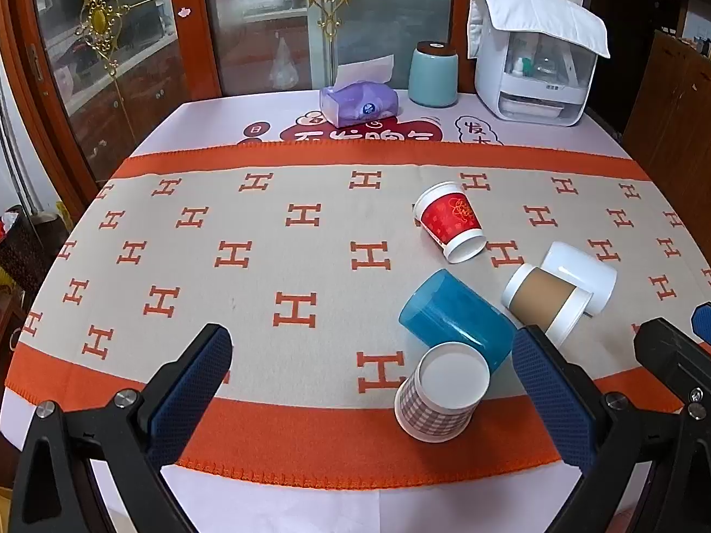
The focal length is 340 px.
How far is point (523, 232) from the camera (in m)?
0.428
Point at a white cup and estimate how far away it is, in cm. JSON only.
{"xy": [581, 273], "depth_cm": 31.4}
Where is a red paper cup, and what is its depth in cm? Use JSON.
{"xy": [449, 221], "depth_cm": 36.7}
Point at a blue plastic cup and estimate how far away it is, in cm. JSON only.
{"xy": [453, 318], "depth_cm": 27.7}
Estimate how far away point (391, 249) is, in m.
0.409
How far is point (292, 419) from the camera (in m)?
0.264
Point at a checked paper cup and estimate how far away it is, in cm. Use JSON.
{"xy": [437, 395], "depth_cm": 20.7}
